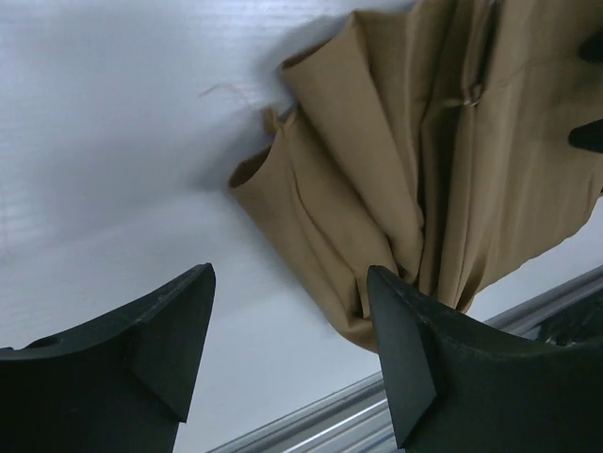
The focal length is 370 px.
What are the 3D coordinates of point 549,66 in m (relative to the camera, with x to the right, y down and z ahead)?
(0.159, -0.107, 0.236)

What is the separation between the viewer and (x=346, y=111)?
17.3 cm

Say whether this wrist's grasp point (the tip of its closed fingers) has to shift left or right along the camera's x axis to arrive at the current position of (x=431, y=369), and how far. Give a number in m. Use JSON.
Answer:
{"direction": "right", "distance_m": 0.033}

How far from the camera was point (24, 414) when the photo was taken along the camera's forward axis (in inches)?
2.14

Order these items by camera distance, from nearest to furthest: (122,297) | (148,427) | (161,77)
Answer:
(148,427) → (161,77) → (122,297)

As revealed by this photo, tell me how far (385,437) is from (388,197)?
0.30m

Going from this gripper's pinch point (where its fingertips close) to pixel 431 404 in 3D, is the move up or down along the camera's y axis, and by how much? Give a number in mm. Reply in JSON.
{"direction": "down", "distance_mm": 20}

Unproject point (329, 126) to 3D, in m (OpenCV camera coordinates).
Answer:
(0.012, -0.050, 0.176)

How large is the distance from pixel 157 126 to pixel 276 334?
15.1 centimetres

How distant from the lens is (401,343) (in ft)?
0.33

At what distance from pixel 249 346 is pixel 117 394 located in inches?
6.71

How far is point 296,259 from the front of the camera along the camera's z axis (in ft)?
0.68

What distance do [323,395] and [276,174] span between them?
0.21 meters

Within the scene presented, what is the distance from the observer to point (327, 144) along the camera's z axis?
18.5cm

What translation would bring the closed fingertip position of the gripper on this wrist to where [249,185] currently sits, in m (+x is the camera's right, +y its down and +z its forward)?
(-0.021, -0.038, 0.028)

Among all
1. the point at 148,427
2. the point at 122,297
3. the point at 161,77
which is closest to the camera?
the point at 148,427

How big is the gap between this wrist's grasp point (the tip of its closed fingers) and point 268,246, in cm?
6.8

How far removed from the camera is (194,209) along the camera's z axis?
18.3 cm

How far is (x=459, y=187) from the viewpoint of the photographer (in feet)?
0.69

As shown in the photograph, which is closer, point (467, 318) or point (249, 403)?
point (467, 318)

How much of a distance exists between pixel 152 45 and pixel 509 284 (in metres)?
0.39

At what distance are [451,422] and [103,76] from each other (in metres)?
0.16

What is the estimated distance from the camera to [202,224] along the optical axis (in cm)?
18.9

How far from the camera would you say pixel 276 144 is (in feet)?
0.58

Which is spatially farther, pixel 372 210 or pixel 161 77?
pixel 372 210

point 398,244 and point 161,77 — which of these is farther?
point 398,244

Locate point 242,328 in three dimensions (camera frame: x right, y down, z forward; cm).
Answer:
(-3.9, 6.1, 23.1)
